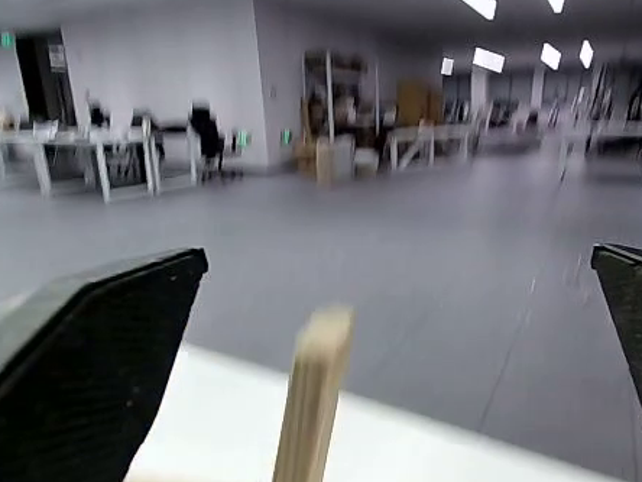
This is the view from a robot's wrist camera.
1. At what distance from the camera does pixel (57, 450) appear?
6.2 cm
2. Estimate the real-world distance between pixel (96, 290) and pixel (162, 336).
1.9 cm
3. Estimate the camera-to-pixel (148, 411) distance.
8.2 cm
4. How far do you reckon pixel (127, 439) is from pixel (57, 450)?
1.5 cm
